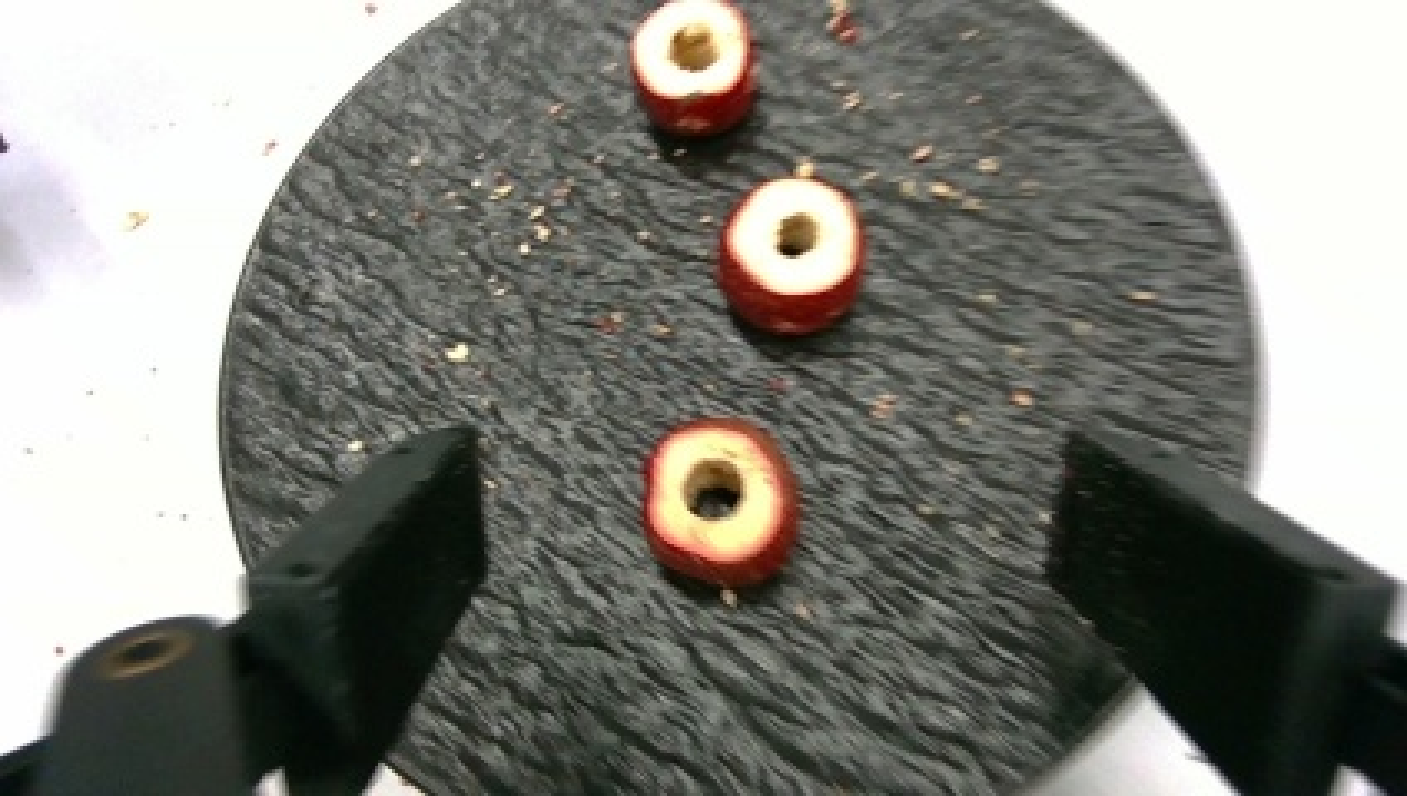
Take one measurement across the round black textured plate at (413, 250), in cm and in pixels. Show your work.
Real size ≈ 20.4 cm
Edge pixels: (223, 398), (1256, 398)
Apparent size = 1256 − 223 = 1033 px
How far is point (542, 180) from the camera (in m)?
0.176
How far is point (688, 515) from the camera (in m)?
0.128
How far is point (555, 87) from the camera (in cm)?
18.1
